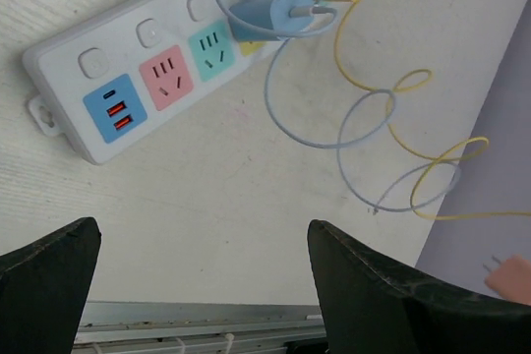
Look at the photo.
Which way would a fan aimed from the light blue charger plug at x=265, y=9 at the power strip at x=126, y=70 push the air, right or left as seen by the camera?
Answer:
left
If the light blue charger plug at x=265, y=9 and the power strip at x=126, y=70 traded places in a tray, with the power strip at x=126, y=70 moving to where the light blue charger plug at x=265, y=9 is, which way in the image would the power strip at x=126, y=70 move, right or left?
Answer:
right
